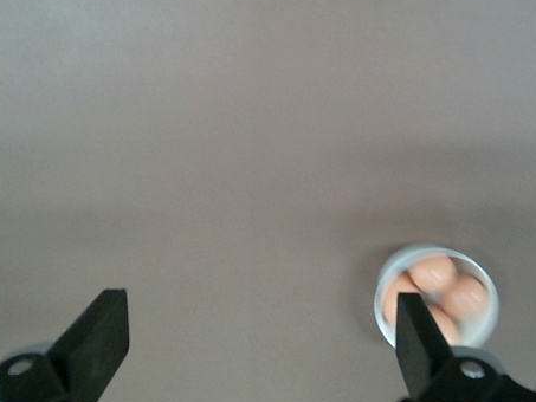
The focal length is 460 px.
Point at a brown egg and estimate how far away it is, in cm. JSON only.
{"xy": [465, 299], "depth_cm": 44.7}
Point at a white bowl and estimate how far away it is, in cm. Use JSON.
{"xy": [476, 329], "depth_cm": 46.1}
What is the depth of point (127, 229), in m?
0.483
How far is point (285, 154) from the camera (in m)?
0.473
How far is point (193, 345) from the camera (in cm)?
50.3
